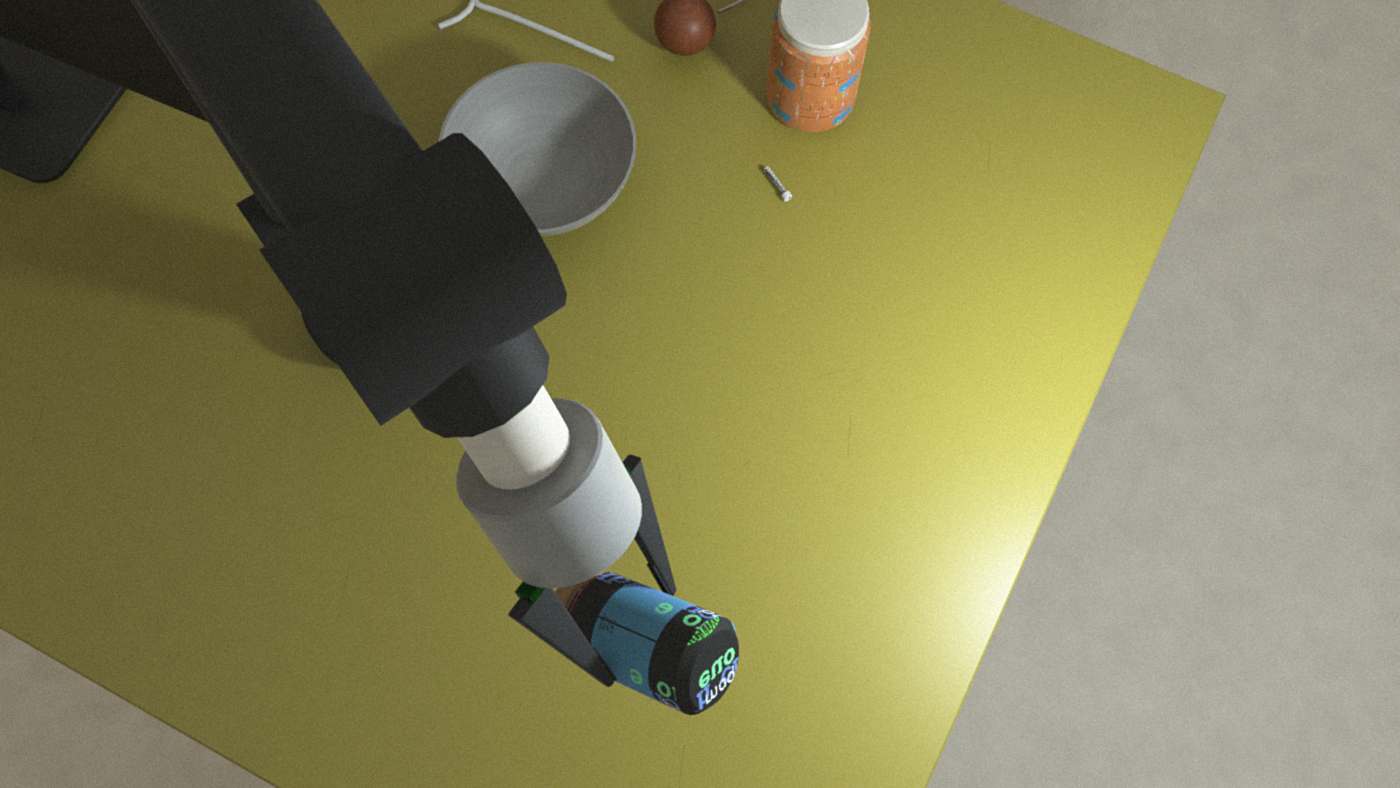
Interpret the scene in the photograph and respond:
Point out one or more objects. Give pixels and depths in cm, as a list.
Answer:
- jar [655,640]: 73.5 cm
- ball [684,26]: 123.5 cm

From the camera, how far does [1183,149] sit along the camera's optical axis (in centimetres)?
125.3

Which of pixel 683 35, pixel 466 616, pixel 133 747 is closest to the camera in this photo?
pixel 466 616

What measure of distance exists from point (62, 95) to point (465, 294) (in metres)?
0.931

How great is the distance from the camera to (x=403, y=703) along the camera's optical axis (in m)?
1.053

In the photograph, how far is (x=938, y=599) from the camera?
108.8cm

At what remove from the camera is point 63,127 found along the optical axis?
48.80 inches

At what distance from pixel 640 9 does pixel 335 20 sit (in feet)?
1.031

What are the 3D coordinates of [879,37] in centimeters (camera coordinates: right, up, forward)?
(18.5, 36.7, 129.8)

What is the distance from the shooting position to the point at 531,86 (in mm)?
1223

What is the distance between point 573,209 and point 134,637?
0.545m

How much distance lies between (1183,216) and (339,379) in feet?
5.047

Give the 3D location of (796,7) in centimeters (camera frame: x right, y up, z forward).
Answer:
(8.7, 35.0, 114.4)

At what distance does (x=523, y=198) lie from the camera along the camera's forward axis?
1222mm

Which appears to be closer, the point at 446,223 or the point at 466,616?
the point at 446,223

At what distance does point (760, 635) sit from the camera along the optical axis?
107.6 cm

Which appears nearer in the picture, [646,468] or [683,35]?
[646,468]

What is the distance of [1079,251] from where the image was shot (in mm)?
1211
